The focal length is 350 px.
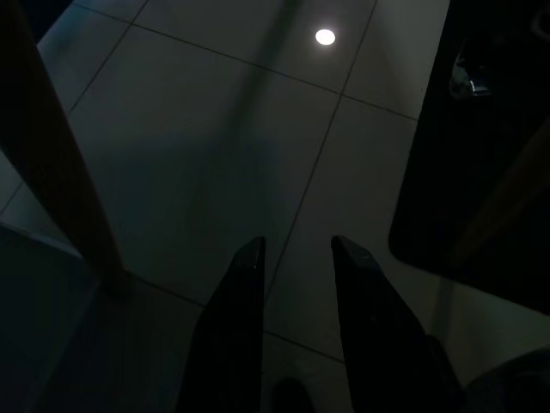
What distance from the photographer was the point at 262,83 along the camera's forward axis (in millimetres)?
838

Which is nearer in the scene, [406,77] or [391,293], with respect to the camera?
[391,293]

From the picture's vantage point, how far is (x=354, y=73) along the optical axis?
2.811ft

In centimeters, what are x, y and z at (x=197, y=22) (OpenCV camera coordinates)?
(-20.2, -47.9, 88.1)

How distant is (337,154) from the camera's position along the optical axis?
2.614 feet

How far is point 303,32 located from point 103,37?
0.510 metres

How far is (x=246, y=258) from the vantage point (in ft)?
0.298

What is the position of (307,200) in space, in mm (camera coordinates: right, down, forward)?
(69, -17, 760)

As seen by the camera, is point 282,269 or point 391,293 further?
point 282,269

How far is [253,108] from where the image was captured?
0.819m

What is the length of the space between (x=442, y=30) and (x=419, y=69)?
14.2 cm

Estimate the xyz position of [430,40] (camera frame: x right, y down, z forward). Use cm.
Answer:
(40.4, -44.2, 89.3)

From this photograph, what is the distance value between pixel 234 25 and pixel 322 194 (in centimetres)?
50.4

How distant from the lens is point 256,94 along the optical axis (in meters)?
0.830

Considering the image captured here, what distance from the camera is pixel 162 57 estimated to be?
0.848 metres

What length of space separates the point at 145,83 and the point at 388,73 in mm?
598

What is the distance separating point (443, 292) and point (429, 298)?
0.114 feet

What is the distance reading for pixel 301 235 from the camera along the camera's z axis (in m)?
0.735

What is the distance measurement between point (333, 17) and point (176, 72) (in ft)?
1.433

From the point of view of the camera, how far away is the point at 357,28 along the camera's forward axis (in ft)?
2.952
